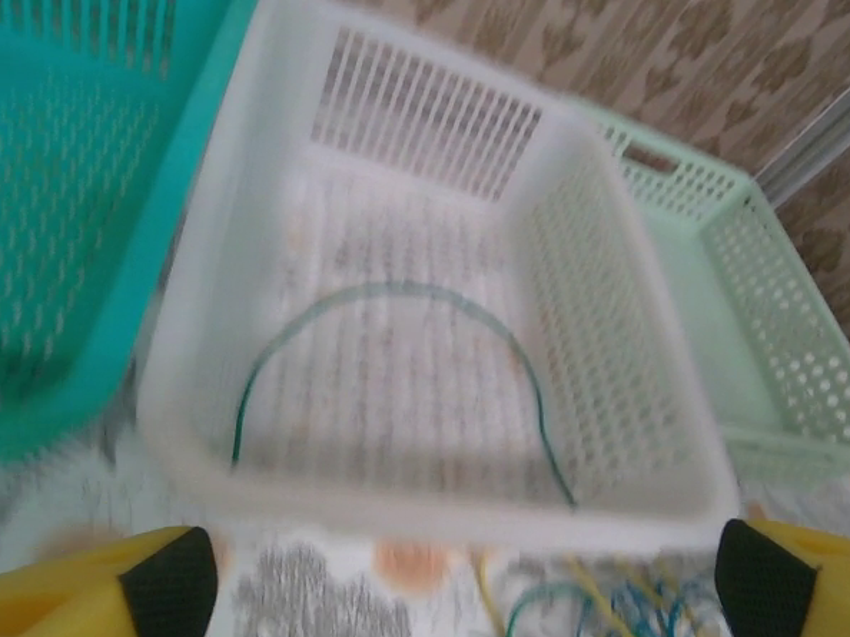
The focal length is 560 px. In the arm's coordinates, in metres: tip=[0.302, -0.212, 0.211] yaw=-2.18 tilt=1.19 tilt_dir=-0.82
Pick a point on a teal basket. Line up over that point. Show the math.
Teal basket: pixel (109, 86)
Going straight down, the gripper lands: below the picture
Error right in the picture ≈ -0.173 m
Error up in the picture ≈ 0.337 m
Picture right, in the arm's axes = (cos(yaw), sin(yaw)) = (cos(-2.18), sin(-2.18)) = (-0.572, -0.820)
Picture up, in the arm's axes = (-sin(yaw), cos(yaw)) = (0.820, -0.572)
Move = error right × picture right + error up × picture up = -0.173 × (-0.572, -0.820) + 0.337 × (0.820, -0.572) = (0.375, -0.051) m
Target = tip + move = (0.302, -0.212) + (0.375, -0.051) = (0.677, -0.263) m
Length of the move = √(0.375² + (-0.051)²) = 0.378 m
Already lined up (within 0.02 m)? 0.378 ≥ 0.02, so no
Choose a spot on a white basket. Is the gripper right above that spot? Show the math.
White basket: pixel (375, 158)
Going straight down, the gripper lands: below the picture
Error right in the picture ≈ 0.011 m
Error up in the picture ≈ 0.364 m
Picture right, in the arm's axes = (cos(yaw), sin(yaw)) = (cos(-2.18), sin(-2.18)) = (-0.572, -0.820)
Picture up, in the arm's axes = (-sin(yaw), cos(yaw)) = (0.820, -0.572)
Move = error right × picture right + error up × picture up = 0.011 × (-0.572, -0.820) + 0.364 × (0.820, -0.572) = (0.292, -0.217) m
Target = tip + move = (0.302, -0.212) + (0.292, -0.217) = (0.594, -0.429) m
Length of the move = √(0.292² + (-0.217)²) = 0.364 m
Lined up (within 0.02 m)? 0.364 ≥ 0.02, so no
